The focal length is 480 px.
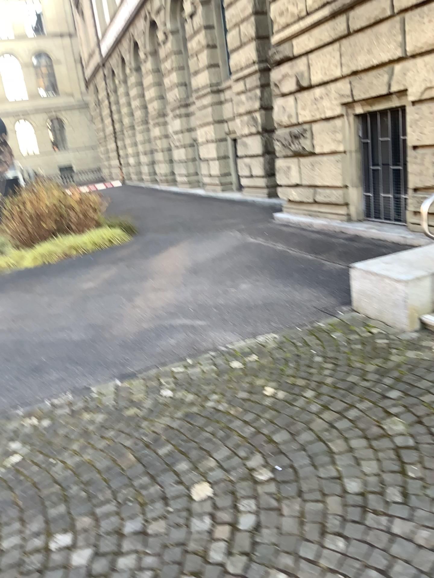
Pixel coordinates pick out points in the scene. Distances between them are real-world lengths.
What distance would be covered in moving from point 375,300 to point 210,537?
8.10ft

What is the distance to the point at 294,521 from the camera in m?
2.02

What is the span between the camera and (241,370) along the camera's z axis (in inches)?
134

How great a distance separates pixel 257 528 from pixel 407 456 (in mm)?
825

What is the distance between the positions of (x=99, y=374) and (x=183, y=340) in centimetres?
74

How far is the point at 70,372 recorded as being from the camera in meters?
3.79

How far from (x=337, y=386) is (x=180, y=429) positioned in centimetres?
101

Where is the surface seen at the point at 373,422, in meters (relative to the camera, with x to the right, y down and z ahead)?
(0.85, 0.76, 2.60)

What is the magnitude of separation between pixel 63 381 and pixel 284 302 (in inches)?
81.4

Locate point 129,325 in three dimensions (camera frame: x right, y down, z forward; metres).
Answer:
(-0.80, 0.39, 4.43)

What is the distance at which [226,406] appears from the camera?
2.98 metres

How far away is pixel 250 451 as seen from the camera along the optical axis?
8.24 ft

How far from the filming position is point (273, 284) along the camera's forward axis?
495 centimetres

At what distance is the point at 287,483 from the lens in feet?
7.37

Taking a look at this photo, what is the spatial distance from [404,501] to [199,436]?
113 cm

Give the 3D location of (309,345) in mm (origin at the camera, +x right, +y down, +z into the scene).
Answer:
(711, 477, 3646)

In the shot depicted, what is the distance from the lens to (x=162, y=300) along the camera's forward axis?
486cm

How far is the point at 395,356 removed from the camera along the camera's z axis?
10.8 ft
